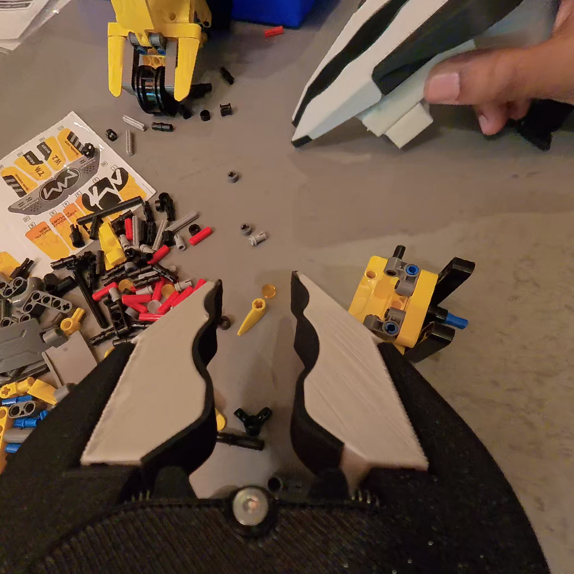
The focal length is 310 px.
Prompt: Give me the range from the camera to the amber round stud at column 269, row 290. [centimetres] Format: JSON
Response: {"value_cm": 18}

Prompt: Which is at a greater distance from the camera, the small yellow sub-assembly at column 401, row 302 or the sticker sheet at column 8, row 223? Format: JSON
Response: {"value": "sticker sheet"}

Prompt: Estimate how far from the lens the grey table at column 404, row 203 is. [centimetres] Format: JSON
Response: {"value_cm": 20}

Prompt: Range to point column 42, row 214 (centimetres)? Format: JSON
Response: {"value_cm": 21}

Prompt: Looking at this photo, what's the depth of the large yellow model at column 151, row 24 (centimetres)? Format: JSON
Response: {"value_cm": 21}

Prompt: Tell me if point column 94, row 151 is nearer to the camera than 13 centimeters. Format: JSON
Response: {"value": false}

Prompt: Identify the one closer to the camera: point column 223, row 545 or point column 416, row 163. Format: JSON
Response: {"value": "point column 223, row 545"}

